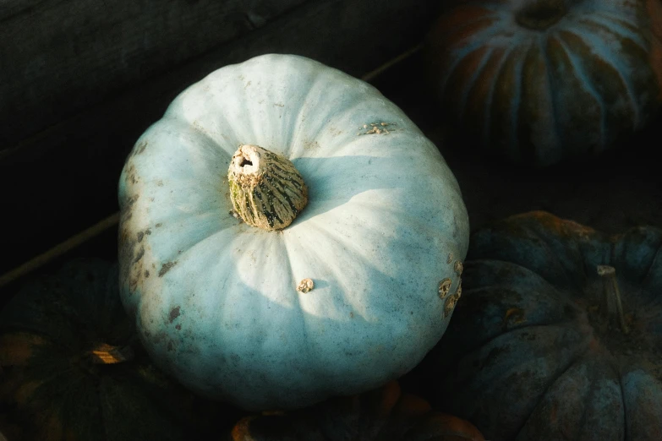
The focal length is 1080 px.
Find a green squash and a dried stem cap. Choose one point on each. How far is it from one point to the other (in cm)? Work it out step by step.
Green squash: pixel (287, 235), depth ≈ 81.5 cm
Dried stem cap: pixel (265, 187), depth ≈ 78.9 cm
Difference in the image plane ≈ 3.8 cm
Depth difference = 81.5 - 78.9 = 2.6 cm
Distance = √(difference in the image plane² + depth difference²) = √(3.8² + 2.6²) = 4.6 cm
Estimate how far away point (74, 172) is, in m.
1.004
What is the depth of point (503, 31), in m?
1.068
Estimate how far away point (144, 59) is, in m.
0.964
